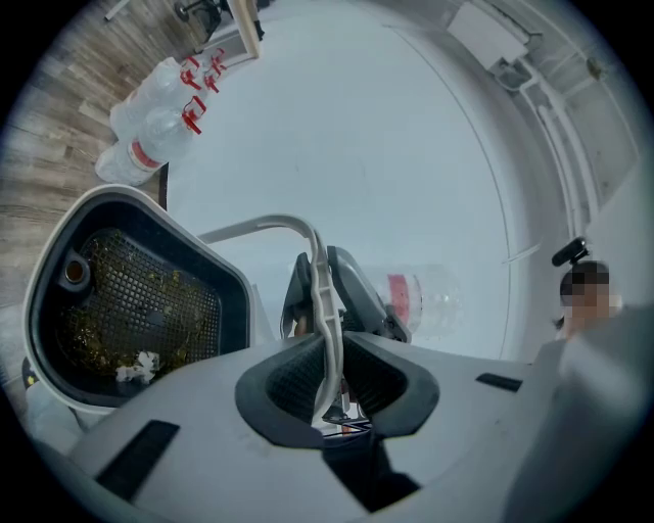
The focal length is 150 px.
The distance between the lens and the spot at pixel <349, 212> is 0.619 m.
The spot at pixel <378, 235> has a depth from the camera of 0.620 m.
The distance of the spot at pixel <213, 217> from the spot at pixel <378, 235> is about 0.761 m.
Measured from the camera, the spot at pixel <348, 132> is 0.615 m away.
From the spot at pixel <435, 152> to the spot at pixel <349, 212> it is 0.608 m.
